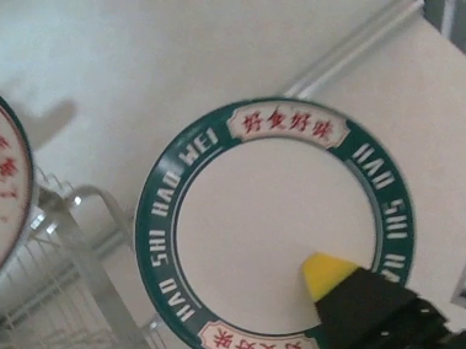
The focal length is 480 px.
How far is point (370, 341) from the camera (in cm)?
27.8
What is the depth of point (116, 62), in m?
0.580
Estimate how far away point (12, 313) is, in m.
0.944
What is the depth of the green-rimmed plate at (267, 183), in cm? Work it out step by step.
Physical size ≈ 18.1 cm
Edges: (175, 333), (365, 130)
Size in pixels = √((365 - 175)² + (333 - 130)²) = 278 px
Depth = focal length · physical size / size in pixels = 480 · 18.1 / 278 = 31.3 cm
